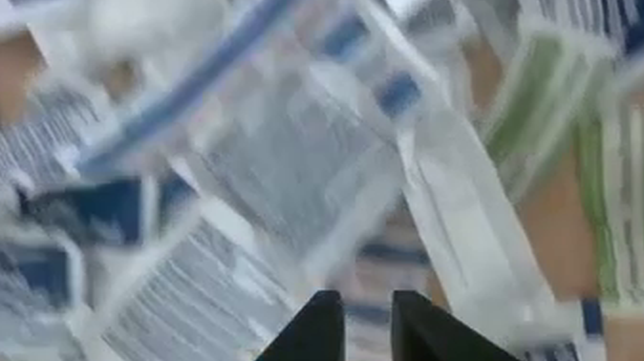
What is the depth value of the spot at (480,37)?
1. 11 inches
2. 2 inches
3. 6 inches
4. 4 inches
3
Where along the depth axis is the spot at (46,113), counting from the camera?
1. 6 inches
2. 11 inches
1
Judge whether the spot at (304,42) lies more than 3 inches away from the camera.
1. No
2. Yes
2
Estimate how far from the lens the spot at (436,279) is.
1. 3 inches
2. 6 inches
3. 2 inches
2
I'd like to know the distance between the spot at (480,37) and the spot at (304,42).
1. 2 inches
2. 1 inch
1
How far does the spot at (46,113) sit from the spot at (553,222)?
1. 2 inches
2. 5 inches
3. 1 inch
2
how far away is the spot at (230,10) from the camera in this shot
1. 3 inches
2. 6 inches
2
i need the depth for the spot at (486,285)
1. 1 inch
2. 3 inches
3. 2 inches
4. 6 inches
4
